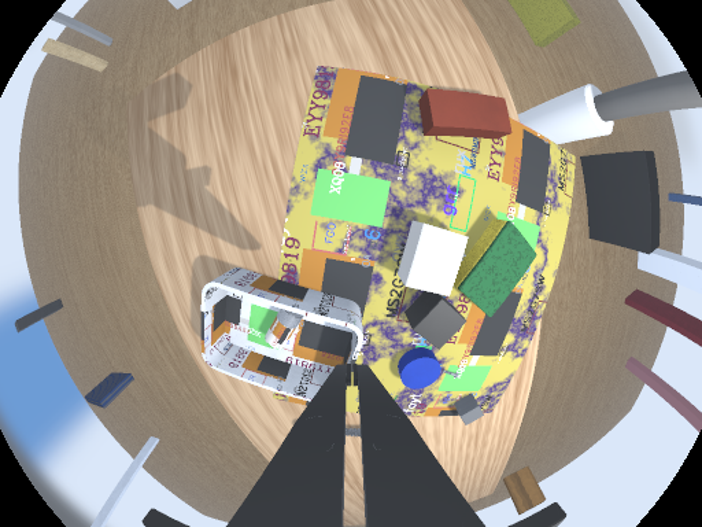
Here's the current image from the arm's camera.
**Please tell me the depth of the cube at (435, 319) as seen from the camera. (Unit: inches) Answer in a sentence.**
It's roughly 8.9 inches from the lens.

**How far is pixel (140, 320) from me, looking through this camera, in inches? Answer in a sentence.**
It's about 44.1 inches away.

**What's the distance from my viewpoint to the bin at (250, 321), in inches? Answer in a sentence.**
Its depth is about 10.8 inches.

